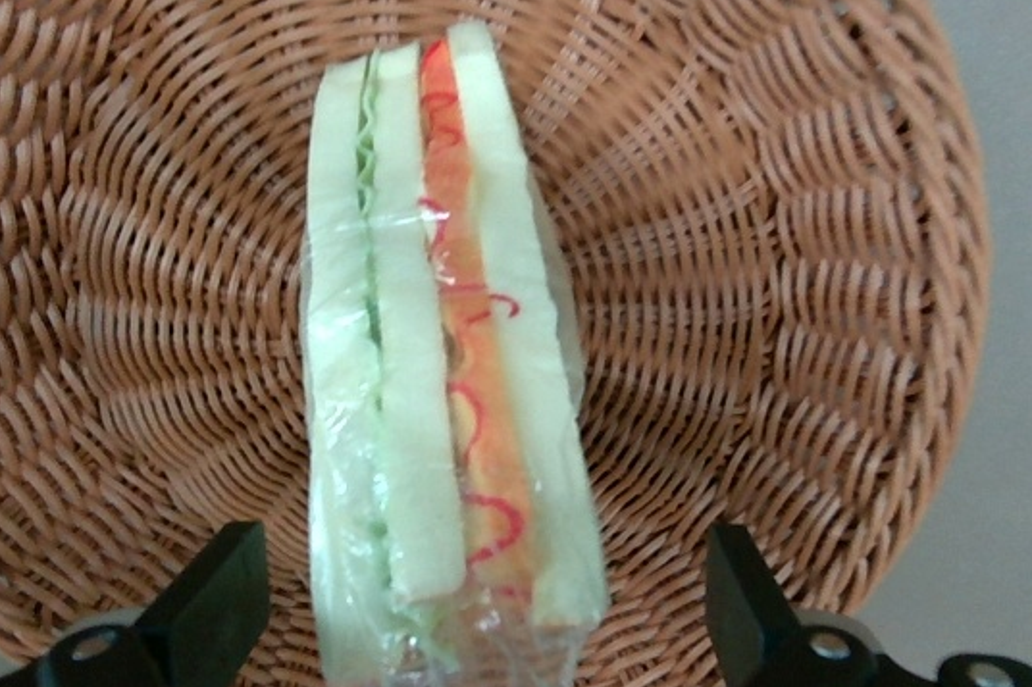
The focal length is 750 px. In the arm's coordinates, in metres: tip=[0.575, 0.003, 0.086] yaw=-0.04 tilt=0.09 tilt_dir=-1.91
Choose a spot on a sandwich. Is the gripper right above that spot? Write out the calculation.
Sandwich: at (443, 405)
Spot straight below the gripper: (492, 535)
Error right in the picture ≈ -0.007 m
Error up in the picture ≈ 0.039 m
Picture right, in the arm's axes = (cos(yaw), sin(yaw)) = (cos(-0.04), sin(-0.04)) = (0.999, -0.040)
Picture up, in the arm's axes = (-sin(yaw), cos(yaw)) = (0.040, 0.999)
Move = error right × picture right + error up × picture up = -0.007 × (0.999, -0.040) + 0.039 × (0.040, 0.999) = (-0.005, 0.039) m
Goal = tip + move = (0.575, 0.003) + (-0.005, 0.039) = (0.570, 0.042) m
Length of the move = √((-0.005)² + 0.039²) = 0.039 m
Lined up (within 0.02 m)? 0.039 ≥ 0.02, so no
